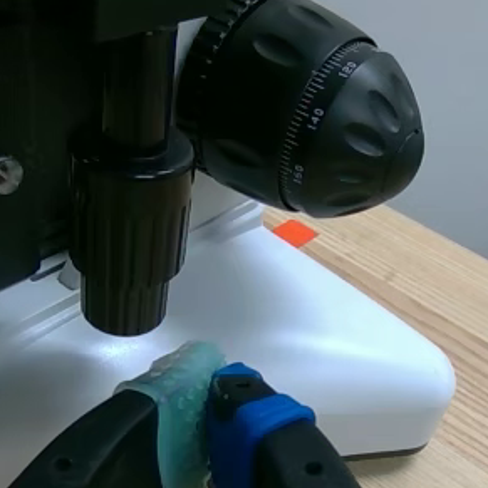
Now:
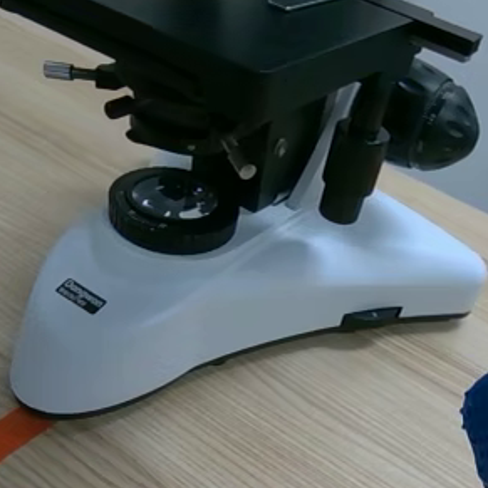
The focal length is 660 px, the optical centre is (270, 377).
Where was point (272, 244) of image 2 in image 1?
[0, 364]
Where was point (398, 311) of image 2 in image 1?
hidden
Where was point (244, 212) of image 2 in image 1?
out of view
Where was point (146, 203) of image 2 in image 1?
out of view
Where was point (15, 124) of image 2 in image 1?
out of view
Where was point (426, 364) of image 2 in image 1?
out of view
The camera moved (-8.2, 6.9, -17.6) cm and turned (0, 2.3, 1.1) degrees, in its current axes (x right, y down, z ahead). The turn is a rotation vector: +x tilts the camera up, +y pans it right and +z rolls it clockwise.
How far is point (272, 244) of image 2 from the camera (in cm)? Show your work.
Match in image 1: (0, 364)
Lens distortion: small
Corrected for the turn = (0, 364) rotated by (0, -2.3, -1.1) degrees = (-32, 369)
Disparity in x = -32 - 272 = -304 px
Pixels from centre = -32 - 270 = -302 px
Depth = (focal length × move right - pixels from centre × move ahead) / disparity = (660 × (-8.2) - (-302) × (-17.6)) / (-304) = (-5412 - 5315.2) / (-304) = -10727.2 / (-304) = 35.3 cm
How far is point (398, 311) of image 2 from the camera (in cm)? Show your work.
Match in image 1: hidden, so can't triangulate
Depth by eye ≈ 40.7 cm
